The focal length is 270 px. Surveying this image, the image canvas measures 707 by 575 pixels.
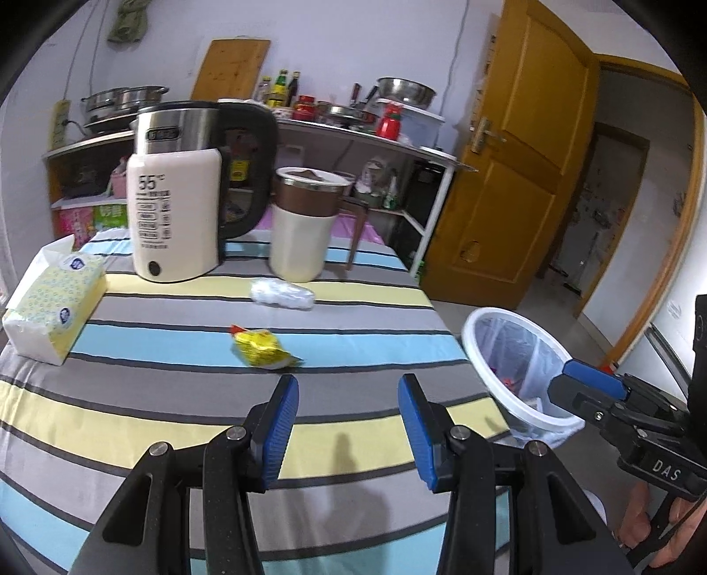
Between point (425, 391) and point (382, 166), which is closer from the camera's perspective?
point (425, 391)

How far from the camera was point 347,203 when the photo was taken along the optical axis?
1.004 feet

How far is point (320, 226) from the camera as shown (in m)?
0.307

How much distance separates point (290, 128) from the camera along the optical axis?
0.827 m

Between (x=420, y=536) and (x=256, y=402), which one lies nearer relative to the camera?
(x=420, y=536)

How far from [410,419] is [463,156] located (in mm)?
1248

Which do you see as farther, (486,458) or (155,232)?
(155,232)

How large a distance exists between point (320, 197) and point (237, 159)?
97.8cm

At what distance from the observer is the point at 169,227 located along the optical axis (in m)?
0.251

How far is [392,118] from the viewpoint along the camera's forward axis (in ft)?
2.596

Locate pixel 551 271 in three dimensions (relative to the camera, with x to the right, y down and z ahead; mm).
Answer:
(2344, -435, 2511)

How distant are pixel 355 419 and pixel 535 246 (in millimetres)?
1622

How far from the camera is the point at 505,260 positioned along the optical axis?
1.352m

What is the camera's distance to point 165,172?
213 millimetres

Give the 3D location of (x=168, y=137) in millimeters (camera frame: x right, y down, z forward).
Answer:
(-195, -184, 198)

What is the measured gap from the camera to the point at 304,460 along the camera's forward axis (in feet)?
0.568

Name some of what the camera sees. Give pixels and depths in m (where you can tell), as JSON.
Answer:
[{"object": "cream electric kettle", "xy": [177, 208], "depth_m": 0.244}, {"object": "crumpled yellow wrapper", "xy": [261, 348], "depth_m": 0.209}, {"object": "white crumpled plastic wad", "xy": [283, 293], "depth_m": 0.294}, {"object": "tissue pack", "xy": [53, 301]}, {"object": "striped tablecloth", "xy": [133, 412], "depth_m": 0.154}, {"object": "white bin", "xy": [486, 350]}]

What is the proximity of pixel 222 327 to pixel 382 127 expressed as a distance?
35.95 inches
